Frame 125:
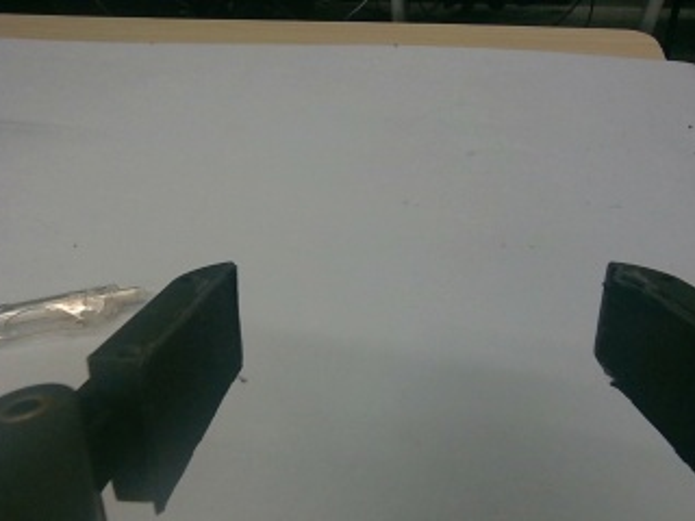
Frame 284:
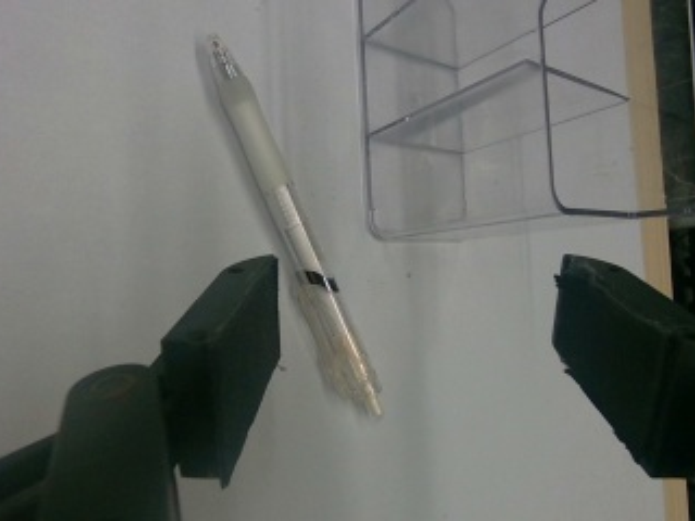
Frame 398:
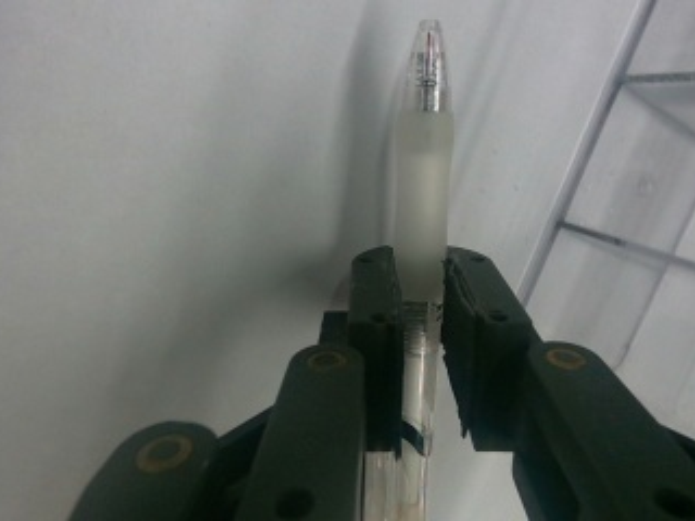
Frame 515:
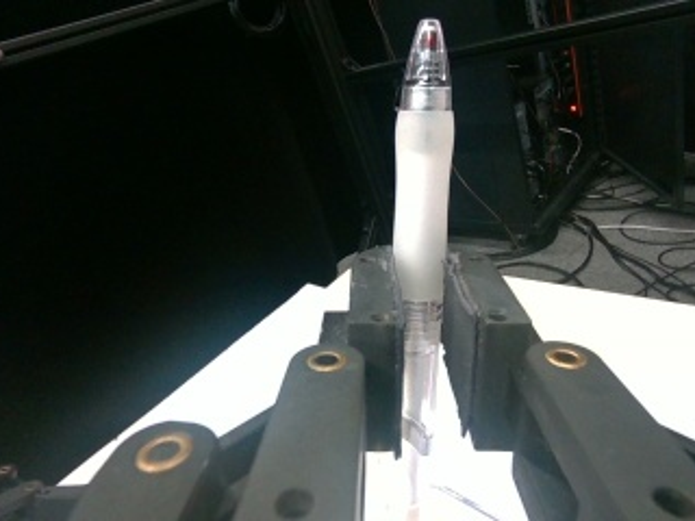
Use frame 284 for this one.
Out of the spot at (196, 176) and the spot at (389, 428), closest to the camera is the spot at (196, 176).
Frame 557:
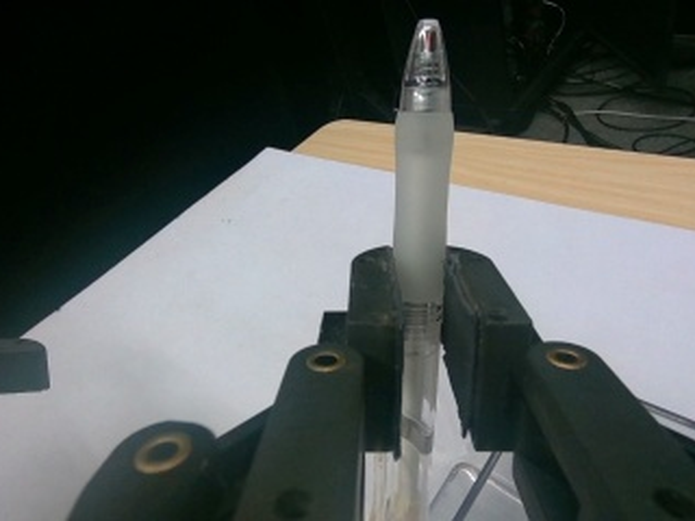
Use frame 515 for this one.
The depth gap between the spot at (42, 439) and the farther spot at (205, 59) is 180 millimetres.
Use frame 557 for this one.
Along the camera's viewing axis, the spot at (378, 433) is 76 millimetres out.
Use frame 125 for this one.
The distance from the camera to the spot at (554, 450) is 147 millimetres.
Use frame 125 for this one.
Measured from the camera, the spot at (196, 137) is 285 millimetres away.
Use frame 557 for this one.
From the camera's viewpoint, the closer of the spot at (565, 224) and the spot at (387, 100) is the spot at (565, 224).
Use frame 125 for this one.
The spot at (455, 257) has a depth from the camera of 204 millimetres.
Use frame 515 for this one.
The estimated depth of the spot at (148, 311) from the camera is 988 millimetres.
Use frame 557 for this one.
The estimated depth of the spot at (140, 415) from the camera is 285 millimetres.
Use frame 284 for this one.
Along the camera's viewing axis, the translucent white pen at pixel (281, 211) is 167 millimetres out.
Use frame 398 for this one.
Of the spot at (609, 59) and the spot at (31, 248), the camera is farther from the spot at (609, 59).
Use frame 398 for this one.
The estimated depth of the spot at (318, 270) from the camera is 109 millimetres.
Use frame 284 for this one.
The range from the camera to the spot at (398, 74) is 205 millimetres.
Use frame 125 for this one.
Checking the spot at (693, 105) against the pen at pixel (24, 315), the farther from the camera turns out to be the spot at (693, 105).
